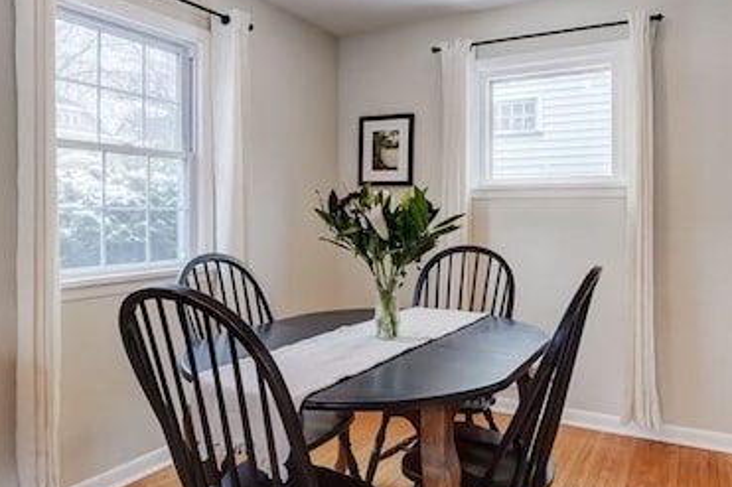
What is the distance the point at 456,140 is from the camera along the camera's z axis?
3.65m

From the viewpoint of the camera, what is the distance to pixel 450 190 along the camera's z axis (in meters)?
3.67

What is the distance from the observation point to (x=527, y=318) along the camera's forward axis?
140 inches

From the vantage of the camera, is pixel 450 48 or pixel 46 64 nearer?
pixel 46 64

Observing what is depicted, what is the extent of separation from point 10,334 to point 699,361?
3141 millimetres

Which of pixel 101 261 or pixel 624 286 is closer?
pixel 101 261

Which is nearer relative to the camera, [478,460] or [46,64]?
[478,460]

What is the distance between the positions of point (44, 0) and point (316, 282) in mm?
2302

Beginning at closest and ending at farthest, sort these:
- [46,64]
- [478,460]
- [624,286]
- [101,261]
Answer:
[478,460], [46,64], [101,261], [624,286]

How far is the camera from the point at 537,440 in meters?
1.68

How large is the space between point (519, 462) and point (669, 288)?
75.7 inches

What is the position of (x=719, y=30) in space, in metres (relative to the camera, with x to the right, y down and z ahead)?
(1.75, -1.05, 3.06)

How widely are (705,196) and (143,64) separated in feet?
9.27

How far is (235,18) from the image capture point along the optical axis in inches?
124

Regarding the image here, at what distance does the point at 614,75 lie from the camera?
11.0ft

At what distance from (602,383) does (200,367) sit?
2426 millimetres

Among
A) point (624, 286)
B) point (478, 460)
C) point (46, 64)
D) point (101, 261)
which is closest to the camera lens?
point (478, 460)

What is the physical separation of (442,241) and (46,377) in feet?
7.26

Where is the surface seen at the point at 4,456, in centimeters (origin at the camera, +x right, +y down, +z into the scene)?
(-133, 79, 229)

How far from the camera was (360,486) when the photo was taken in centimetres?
165

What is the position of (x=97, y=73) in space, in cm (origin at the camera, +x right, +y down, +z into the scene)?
(-117, -74, 269)

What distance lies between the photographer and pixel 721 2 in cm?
305

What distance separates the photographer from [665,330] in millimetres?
3216
